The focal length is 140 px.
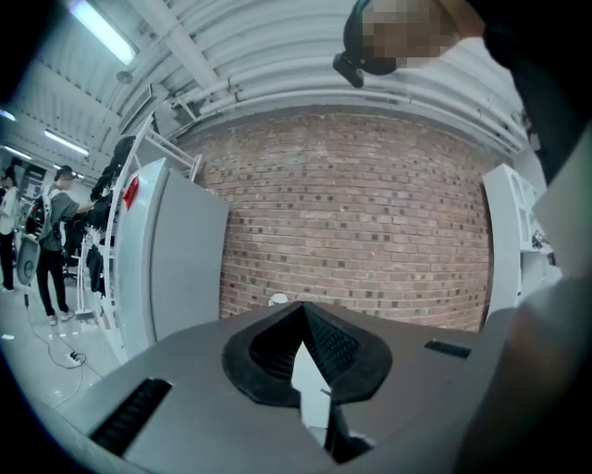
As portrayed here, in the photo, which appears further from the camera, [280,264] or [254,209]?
[254,209]

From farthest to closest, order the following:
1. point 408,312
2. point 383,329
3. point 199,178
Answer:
point 199,178, point 408,312, point 383,329

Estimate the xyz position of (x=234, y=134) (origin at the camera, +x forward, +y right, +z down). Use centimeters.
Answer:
(112.1, -62.6, -97.6)

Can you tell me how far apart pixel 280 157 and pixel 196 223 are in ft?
2.422

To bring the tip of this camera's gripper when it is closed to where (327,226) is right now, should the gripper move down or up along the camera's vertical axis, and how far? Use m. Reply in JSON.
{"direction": "up", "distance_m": 0.105}

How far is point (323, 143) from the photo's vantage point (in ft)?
3.041

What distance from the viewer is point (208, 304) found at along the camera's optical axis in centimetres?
73.5

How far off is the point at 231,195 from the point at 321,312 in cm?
112.1

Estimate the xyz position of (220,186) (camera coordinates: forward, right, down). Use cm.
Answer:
(104.5, -65.2, -40.3)

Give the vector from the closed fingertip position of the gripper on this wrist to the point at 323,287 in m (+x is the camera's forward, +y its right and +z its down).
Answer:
(0.685, 0.139, 0.261)

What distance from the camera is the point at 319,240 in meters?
0.838

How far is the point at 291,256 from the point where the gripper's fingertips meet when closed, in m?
0.753

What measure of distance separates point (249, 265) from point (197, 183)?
959mm

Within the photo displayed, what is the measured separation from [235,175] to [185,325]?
1.086 meters

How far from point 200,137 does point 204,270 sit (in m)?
1.582

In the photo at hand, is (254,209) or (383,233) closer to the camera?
(383,233)

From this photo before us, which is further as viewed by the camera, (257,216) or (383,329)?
(257,216)

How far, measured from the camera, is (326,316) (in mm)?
84

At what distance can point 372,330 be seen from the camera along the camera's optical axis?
63 millimetres

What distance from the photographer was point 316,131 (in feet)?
3.132

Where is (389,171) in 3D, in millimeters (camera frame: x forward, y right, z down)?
(810, 624, -432)

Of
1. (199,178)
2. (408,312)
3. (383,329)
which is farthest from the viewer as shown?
(199,178)

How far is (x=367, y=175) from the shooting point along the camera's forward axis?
0.835 meters

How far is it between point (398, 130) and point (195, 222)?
1.588 metres

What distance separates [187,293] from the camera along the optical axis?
58.4 centimetres

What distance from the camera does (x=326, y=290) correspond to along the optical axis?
0.789 metres

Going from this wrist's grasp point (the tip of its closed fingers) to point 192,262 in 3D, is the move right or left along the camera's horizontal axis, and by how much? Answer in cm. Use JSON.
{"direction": "left", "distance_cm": 57.0}
